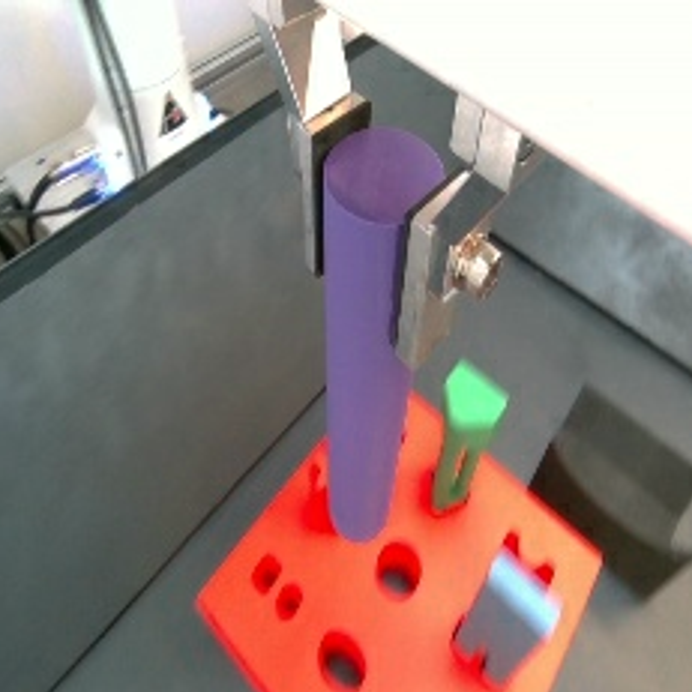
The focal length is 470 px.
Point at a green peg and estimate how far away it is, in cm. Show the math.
Location: (474, 405)
Edges: (431, 504), (482, 376)
Apparent size = sqrt((482 - 431)^2 + (504 - 376)^2) = 138 px
Real size: about 10.1 cm
Distance = focal length * real size / apparent size = 470 * 10.1 / 138 = 34.4 cm
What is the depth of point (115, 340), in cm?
39.4
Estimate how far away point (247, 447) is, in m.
0.461
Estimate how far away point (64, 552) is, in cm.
37.5
